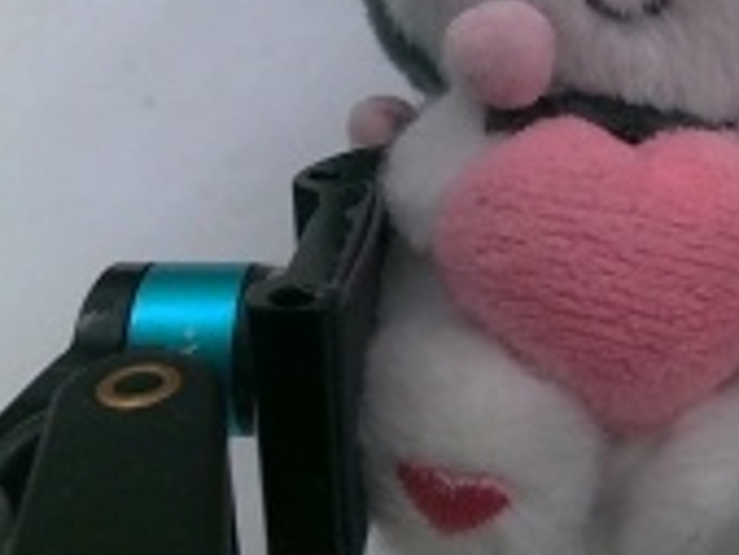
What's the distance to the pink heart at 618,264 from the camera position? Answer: The pink heart at 618,264 sits about 67 millimeters away.
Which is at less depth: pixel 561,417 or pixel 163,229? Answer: It looks like pixel 561,417 is nearer.
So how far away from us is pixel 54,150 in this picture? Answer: Maybe 249 millimeters.
